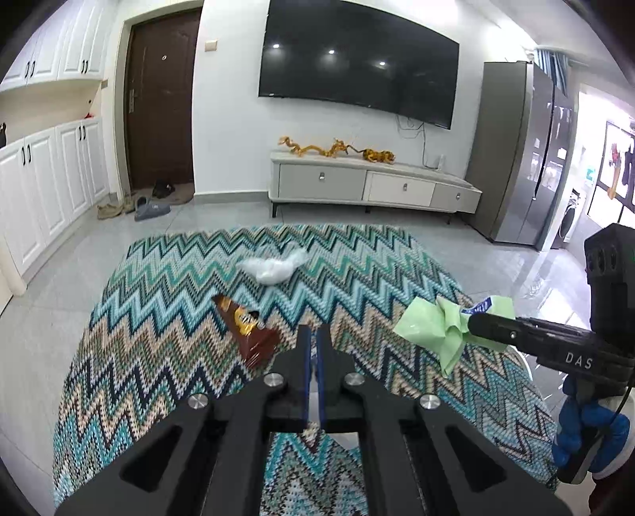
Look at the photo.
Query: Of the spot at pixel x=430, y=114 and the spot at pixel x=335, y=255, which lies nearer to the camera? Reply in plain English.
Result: It looks like the spot at pixel x=335, y=255 is nearer.
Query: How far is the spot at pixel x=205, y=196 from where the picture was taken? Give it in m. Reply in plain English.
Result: 1.706 m, roughly.
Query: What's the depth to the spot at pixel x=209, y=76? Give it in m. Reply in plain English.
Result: It's about 1.171 m away.
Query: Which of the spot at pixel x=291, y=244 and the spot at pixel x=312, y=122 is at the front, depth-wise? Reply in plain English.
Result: Going with the spot at pixel x=291, y=244.
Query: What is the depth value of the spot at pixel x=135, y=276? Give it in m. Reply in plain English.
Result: Approximately 0.313 m.
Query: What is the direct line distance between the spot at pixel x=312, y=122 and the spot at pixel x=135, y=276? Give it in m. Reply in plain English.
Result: It's about 1.616 m.
